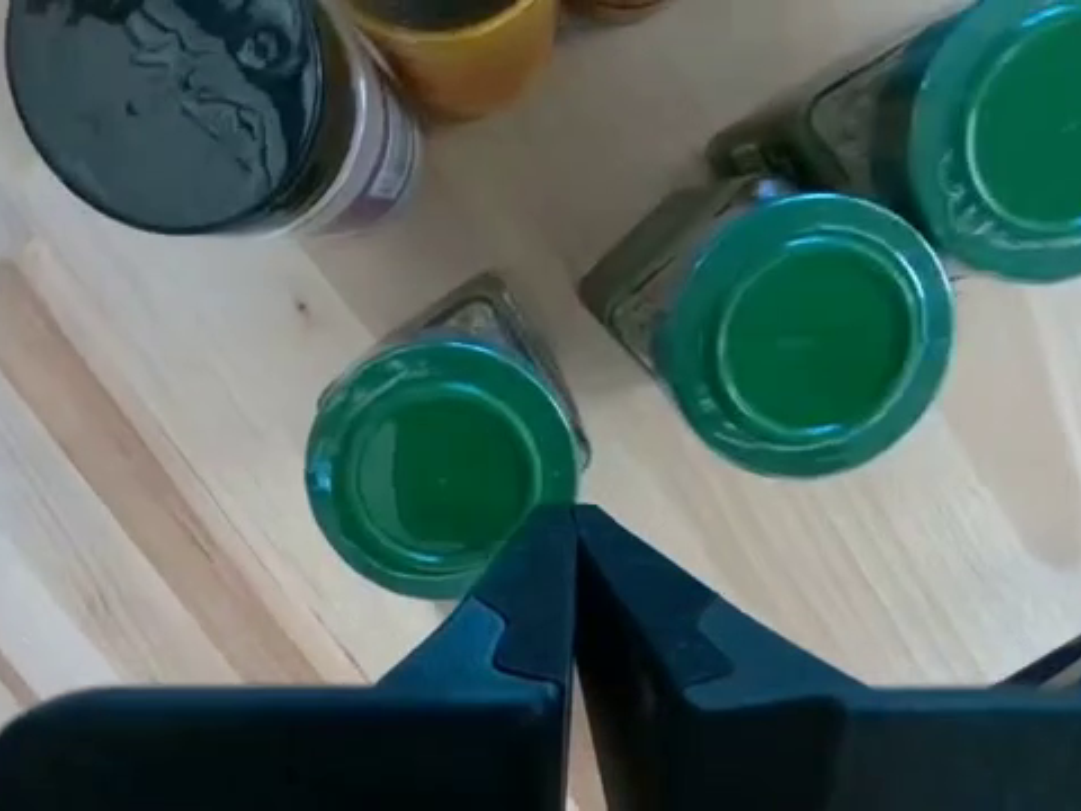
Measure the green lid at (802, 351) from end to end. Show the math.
Physical size ~ 4.3 cm
Edges: (746, 464), (875, 206)
Apparent size = sqrt((875 - 746)**2 + (464 - 206)**2) = 288 px
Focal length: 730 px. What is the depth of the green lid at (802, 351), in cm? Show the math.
Depth = focal length * physical size / apparent size = 730 * 4.3 / 288 = 10.9 cm
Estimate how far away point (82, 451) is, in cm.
27.5
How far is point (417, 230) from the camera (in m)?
0.254
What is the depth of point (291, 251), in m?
0.256
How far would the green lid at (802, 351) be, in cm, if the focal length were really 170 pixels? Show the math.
Depth = focal length * physical size / apparent size = 170 * 4.3 / 288 = 2.5 cm
